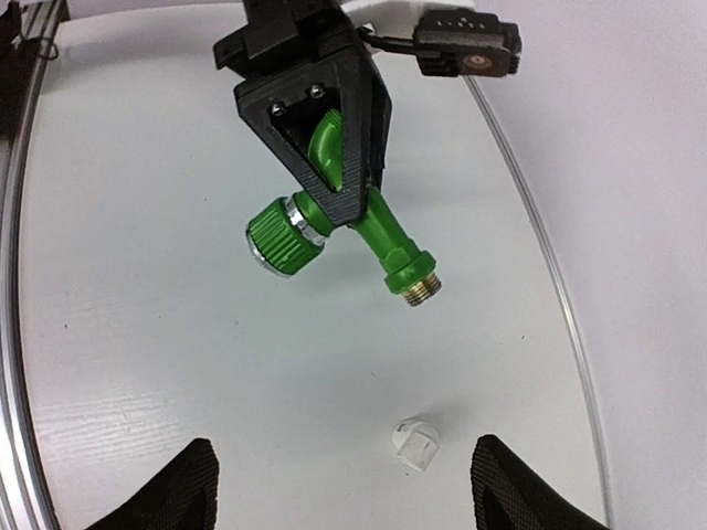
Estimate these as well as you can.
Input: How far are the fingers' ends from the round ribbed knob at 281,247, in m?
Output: 0.116
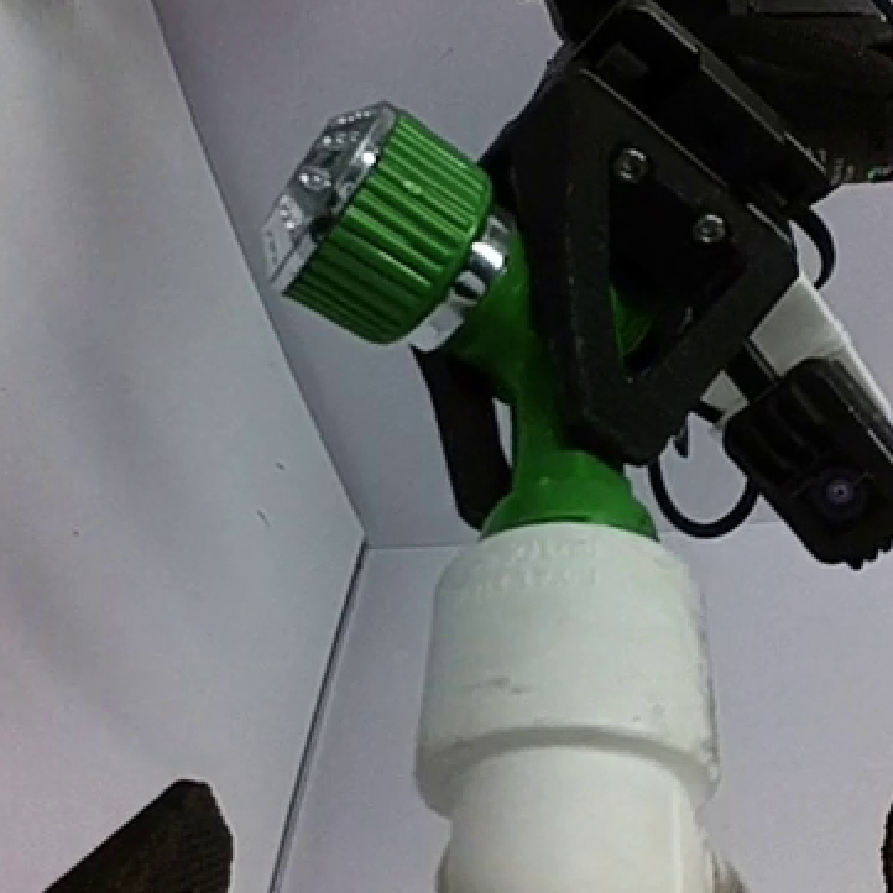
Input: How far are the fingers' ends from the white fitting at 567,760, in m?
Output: 0.020
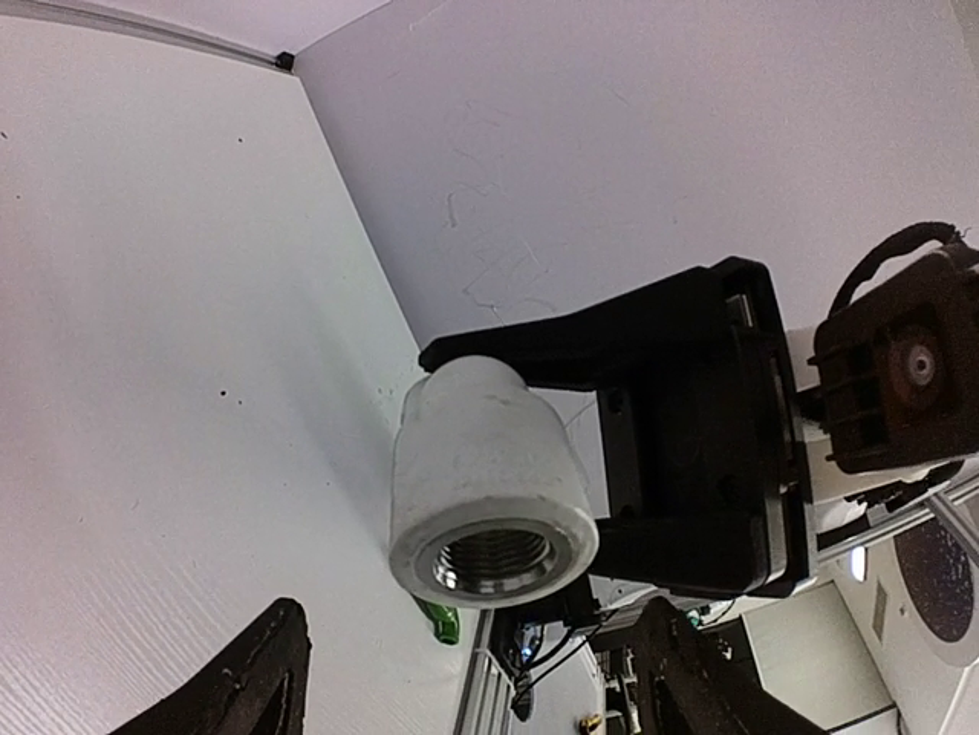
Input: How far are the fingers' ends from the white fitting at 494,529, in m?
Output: 0.025
